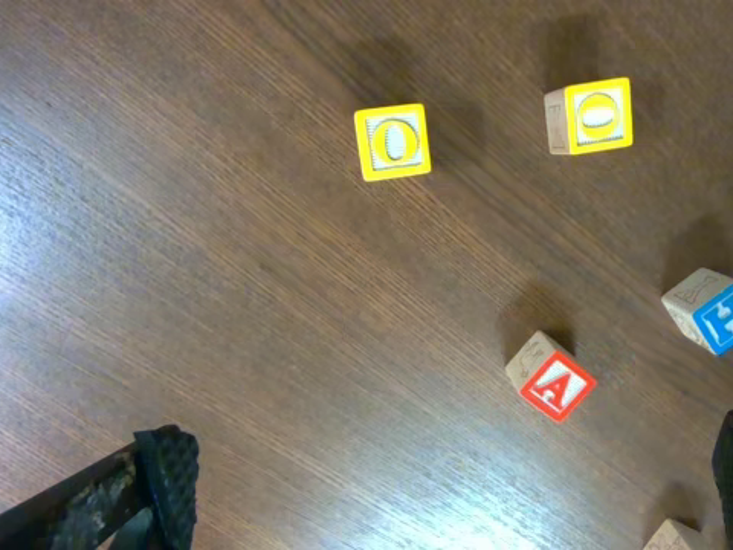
sideways and up-down TCP shift to the block at (x=587, y=107): 6.6 cm to the right, 4.3 cm up.
fingertip-to-cube at (x=709, y=304) lateral offset: 13.7 cm to the right.
the block at (x=587, y=107) along-axis distance ahead of gripper: 16.1 cm.
the cube at (x=709, y=304) along-axis distance ahead of gripper: 14.8 cm.
